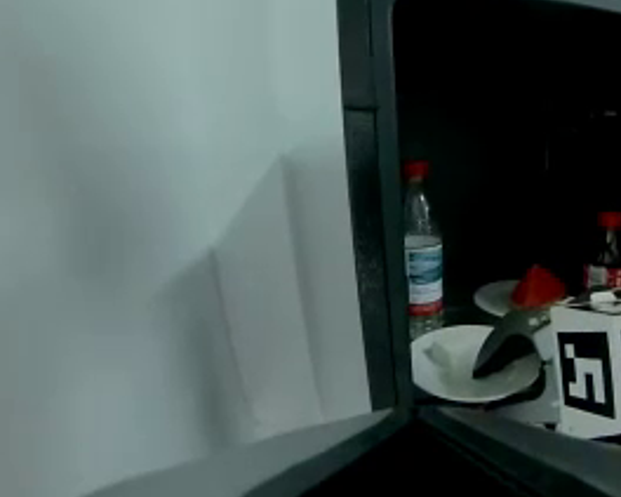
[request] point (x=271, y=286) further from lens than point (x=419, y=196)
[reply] yes
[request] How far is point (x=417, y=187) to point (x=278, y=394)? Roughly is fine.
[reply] Just about 0.49 m.
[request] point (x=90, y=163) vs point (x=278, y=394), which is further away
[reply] I'd go with point (x=278, y=394).
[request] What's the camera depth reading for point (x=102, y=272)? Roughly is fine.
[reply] Close to 0.36 m.
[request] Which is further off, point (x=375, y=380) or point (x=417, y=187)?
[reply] Point (x=417, y=187) sits farther back.
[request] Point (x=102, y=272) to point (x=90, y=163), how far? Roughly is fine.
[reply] They're about 0.11 m apart.
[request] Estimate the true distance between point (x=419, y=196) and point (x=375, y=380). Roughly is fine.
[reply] Close to 0.23 m.
